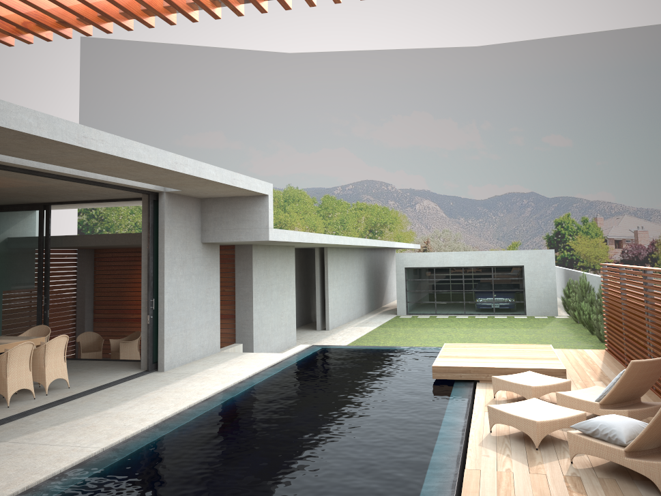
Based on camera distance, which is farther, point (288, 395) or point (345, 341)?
point (345, 341)

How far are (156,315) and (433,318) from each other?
16.4 meters

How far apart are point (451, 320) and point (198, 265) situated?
14.7 meters

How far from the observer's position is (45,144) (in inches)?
254

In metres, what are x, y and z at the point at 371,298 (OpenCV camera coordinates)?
(1.98, 2.42, 29.35)

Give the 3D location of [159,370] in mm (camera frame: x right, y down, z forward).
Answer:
(-3094, 2208, 11127)

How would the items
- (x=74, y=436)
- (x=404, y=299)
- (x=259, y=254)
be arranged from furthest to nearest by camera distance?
(x=404, y=299) > (x=259, y=254) > (x=74, y=436)

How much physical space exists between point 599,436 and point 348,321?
759 inches

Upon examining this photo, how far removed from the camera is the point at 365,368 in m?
11.0

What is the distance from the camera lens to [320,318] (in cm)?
2206

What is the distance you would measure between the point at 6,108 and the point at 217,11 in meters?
3.92

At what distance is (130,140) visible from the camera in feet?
24.7

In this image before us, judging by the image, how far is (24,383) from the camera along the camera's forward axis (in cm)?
887

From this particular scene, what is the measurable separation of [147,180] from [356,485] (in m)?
6.01

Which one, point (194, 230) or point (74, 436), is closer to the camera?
point (74, 436)

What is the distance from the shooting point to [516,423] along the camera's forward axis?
6.52 m

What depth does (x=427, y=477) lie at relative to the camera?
5618mm

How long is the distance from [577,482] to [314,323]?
19.5m

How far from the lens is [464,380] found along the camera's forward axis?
977 cm

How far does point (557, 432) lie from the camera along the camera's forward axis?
684 centimetres

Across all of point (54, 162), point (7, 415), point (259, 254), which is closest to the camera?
point (54, 162)

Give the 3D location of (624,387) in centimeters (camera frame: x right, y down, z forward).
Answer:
(325, 154, 677)

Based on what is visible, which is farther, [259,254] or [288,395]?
[259,254]
